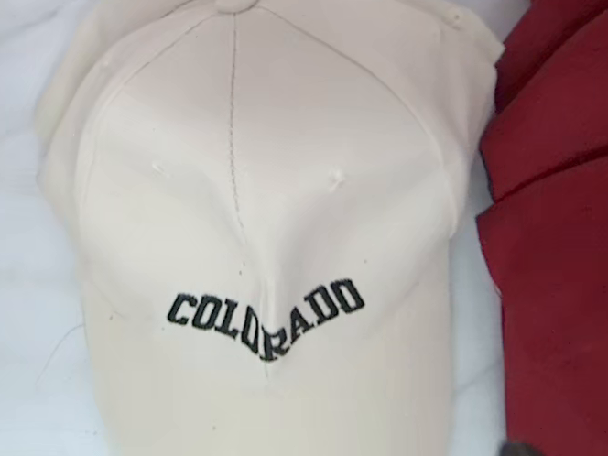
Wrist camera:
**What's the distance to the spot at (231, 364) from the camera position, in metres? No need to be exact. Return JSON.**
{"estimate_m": 0.26}

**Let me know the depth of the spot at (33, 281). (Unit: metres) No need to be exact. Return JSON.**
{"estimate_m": 0.31}

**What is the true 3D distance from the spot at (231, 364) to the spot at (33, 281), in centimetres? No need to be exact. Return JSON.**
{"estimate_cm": 12}

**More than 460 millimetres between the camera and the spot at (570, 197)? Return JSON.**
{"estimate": false}

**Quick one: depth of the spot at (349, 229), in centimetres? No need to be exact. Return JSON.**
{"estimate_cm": 22}

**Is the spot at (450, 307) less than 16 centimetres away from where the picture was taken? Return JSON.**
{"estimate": false}

